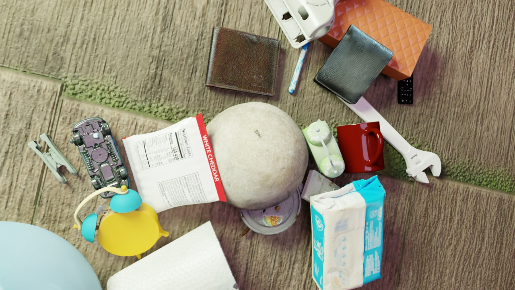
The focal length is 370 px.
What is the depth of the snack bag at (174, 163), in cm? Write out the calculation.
Edge pixels: (184, 119), (209, 202)
Real span ≈ 13.0 cm
Span in the image = √((209 − 184)² + (202 − 119)²) = 87 px
Distance from the camera = focal length × real span / span in the image = 370 × 13.0 / 87 = 55.3 cm
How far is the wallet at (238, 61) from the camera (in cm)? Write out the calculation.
Edge pixels: (209, 56), (278, 65)
Real span ≈ 11.6 cm
Span in the image = √((278 − 209)² + (65 − 56)²) = 70 px
Distance from the camera = focal length × real span / span in the image = 370 × 11.6 / 70 = 61.3 cm
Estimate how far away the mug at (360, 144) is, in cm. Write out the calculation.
Edge pixels: (361, 123), (361, 172)
Real span ≈ 8.5 cm
Span in the image = 172 − 123 = 49 px
Distance from the camera = focal length × real span / span in the image = 370 × 8.5 / 49 = 64.2 cm
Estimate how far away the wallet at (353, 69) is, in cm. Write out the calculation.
Edge pixels: (373, 38), (334, 94)
Real span ≈ 11.5 cm
Span in the image = √((373 − 334)² + (94 − 38)²) = 68 px
Distance from the camera = focal length × real span / span in the image = 370 × 11.5 / 68 = 62.6 cm
